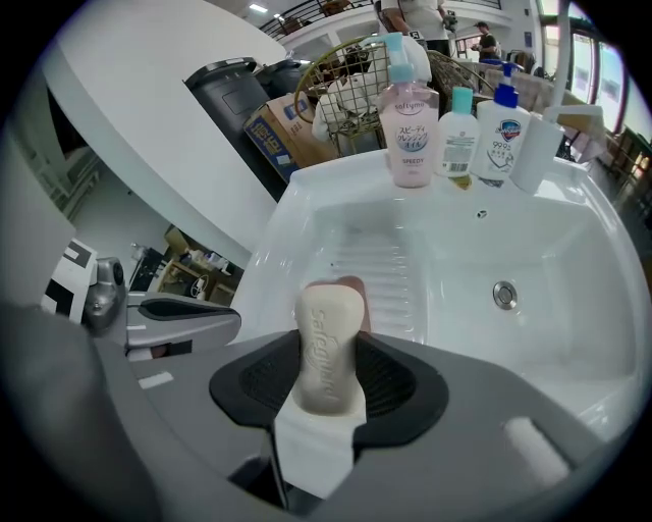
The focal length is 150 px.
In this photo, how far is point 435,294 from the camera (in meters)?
0.23

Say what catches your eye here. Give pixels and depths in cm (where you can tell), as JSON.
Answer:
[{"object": "white sink", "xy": [581, 255]}, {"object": "pink bottle", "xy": [412, 126], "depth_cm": 12.9}, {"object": "white bottle", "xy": [502, 138]}, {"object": "round drain", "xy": [502, 295]}, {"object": "small bottle", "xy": [462, 138]}]

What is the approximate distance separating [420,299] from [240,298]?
242 millimetres

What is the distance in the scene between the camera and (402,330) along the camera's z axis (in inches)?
6.35

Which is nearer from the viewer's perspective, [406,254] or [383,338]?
[383,338]

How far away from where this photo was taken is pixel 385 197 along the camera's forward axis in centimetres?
22.6

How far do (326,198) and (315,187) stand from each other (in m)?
0.05

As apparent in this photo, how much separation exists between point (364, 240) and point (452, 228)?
15.4 centimetres

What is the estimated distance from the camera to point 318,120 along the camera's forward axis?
47.8 cm

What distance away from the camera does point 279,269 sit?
22.1 cm

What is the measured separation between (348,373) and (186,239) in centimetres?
159.6

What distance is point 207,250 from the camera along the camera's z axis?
120.3 centimetres

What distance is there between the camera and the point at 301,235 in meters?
0.25

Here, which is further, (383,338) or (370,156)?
(370,156)

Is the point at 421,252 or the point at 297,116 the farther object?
the point at 297,116

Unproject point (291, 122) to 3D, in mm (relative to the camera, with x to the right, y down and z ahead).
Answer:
(-174, -651, 587)

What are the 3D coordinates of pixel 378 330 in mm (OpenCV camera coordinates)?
(60, 87, 171)

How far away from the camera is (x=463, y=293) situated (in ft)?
0.76
